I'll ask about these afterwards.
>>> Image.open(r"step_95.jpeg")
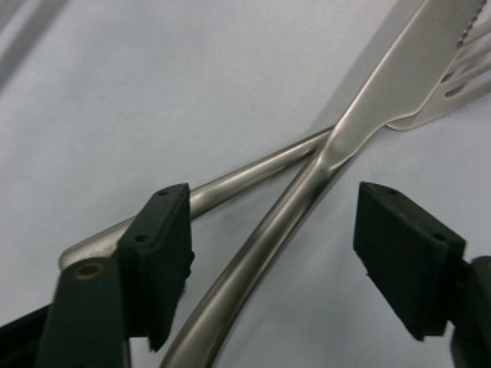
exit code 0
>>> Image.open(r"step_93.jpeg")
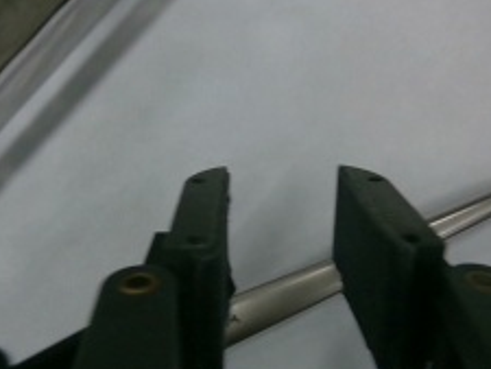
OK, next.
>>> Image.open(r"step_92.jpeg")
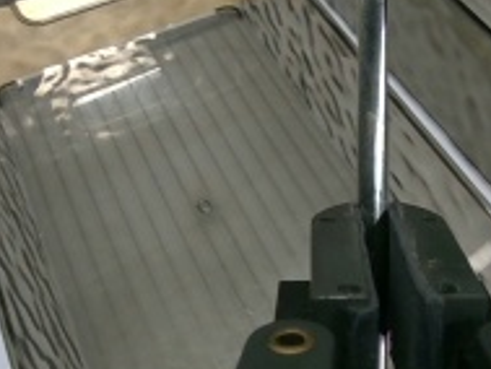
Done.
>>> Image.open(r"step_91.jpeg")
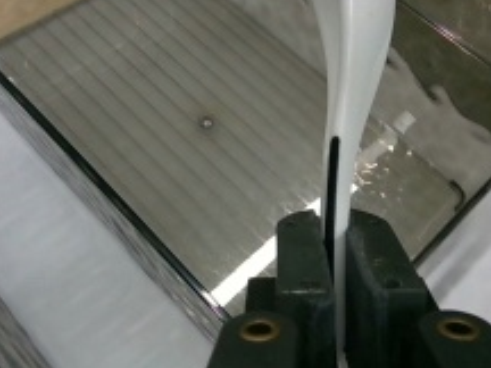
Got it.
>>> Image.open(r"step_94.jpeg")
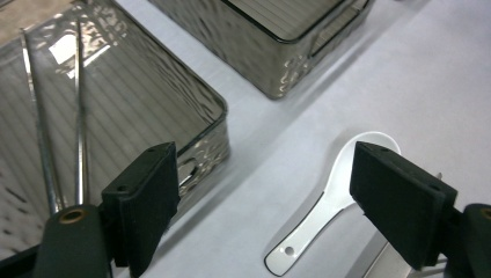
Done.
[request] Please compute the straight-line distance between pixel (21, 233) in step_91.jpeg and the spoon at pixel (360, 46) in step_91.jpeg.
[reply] 0.203 m.
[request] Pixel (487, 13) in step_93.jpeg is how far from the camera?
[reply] 0.136 m.
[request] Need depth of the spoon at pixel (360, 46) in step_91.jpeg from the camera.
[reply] 0.089 m.
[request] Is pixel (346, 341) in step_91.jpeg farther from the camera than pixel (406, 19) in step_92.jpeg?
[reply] No.
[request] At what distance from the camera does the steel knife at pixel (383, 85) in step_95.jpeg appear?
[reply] 0.121 m.
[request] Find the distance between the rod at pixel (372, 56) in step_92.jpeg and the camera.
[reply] 0.097 m.
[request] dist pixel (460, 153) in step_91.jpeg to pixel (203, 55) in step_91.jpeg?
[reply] 0.155 m.
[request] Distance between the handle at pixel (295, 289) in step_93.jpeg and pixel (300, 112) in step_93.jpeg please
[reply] 0.050 m.
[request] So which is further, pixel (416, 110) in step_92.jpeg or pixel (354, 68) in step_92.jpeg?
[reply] Pixel (416, 110) in step_92.jpeg.
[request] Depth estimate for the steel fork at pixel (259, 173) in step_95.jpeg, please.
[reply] 0.125 m.
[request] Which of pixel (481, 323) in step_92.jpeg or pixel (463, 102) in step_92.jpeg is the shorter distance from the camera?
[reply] Pixel (481, 323) in step_92.jpeg.
